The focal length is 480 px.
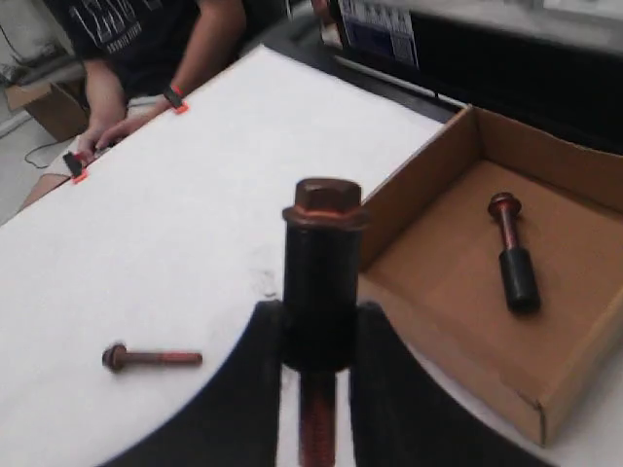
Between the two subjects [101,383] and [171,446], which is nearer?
[171,446]

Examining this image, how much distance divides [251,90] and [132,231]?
207 mm

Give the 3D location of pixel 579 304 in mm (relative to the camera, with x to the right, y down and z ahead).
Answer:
(143, 50, 262)

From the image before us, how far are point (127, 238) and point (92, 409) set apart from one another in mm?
151

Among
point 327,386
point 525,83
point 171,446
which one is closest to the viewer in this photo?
point 171,446

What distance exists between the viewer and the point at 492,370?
213 millimetres

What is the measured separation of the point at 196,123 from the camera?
52.2 cm

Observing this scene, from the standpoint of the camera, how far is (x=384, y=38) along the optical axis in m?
0.489

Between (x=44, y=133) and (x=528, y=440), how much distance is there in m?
2.149

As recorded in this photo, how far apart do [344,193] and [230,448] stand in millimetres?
61

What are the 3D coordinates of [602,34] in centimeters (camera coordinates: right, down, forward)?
(19.6, -12.2, 32.9)

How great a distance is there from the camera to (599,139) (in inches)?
13.95

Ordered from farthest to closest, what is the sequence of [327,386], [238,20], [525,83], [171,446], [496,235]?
1. [238,20]
2. [525,83]
3. [496,235]
4. [327,386]
5. [171,446]

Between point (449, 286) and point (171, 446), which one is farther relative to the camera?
point (449, 286)

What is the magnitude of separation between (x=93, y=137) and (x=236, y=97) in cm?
42.0

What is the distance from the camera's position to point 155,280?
1.236 ft

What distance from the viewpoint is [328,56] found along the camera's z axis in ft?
1.763

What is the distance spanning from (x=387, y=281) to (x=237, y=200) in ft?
0.534

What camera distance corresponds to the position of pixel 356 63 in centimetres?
51.1

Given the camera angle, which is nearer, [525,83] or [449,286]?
[449,286]

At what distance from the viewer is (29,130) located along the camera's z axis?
6.635ft

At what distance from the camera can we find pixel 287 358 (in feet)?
0.364

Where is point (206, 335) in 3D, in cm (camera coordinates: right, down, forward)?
(-7.5, 8.4, 32.6)
